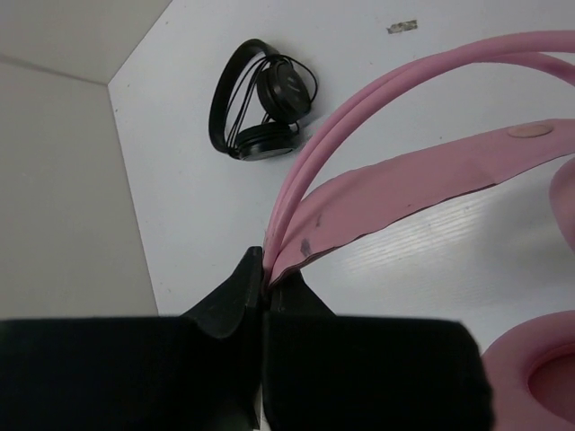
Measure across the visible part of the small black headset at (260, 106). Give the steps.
Actual size ≈ 12.9 cm
Opposite edges: (241, 159), (279, 54)
Size in the image = √((279 − 241)² + (159 − 54)²) = 112 px
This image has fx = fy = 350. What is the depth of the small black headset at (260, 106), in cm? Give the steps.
Depth = focal length × actual size ÷ size in the image = 350 × 12.9 ÷ 112 = 40.3 cm
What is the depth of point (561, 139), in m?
0.109
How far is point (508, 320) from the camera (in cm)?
30.6
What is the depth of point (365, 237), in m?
0.387
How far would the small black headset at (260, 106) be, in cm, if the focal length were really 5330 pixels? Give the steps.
Depth = focal length × actual size ÷ size in the image = 5330 × 12.9 ÷ 112 = 613.9 cm
